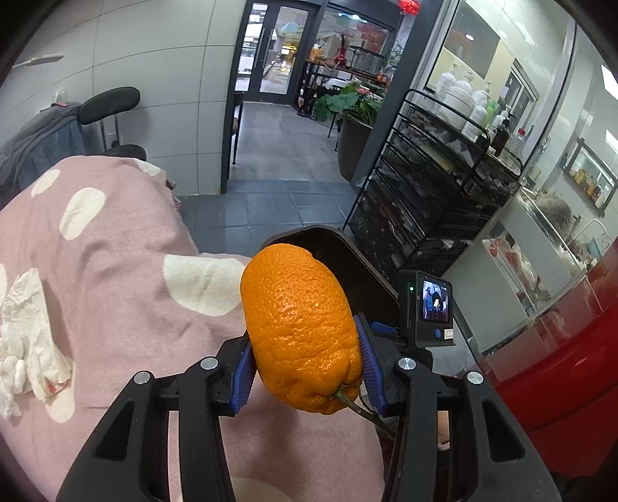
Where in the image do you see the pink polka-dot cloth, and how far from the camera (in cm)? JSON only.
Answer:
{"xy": [116, 251], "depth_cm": 15.5}

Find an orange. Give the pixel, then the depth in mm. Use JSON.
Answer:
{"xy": [301, 328], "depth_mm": 87}

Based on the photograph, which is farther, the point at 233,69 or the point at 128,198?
the point at 233,69

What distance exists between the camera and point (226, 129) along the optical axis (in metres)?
1.04

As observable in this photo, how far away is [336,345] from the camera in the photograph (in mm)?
86

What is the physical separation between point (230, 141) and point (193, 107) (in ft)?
0.96

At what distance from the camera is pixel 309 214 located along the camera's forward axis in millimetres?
1414

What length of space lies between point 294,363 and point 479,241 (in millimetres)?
1208

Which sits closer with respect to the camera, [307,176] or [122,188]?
[122,188]

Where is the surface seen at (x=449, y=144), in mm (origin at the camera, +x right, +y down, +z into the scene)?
(474, -389, 637)

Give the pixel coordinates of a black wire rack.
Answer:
[425, 185]

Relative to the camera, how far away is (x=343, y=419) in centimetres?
15.4

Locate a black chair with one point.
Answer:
(112,104)

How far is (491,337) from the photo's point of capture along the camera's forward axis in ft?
2.84

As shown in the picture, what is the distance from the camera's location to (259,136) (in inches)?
95.60

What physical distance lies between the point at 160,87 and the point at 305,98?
3.31 meters

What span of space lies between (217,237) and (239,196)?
377 mm

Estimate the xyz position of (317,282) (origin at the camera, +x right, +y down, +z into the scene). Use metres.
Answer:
(0.003, 0.010, 0.103)

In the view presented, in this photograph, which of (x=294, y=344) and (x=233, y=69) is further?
(x=233, y=69)

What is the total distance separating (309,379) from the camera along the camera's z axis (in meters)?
0.08

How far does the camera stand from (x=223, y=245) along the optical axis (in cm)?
110.5
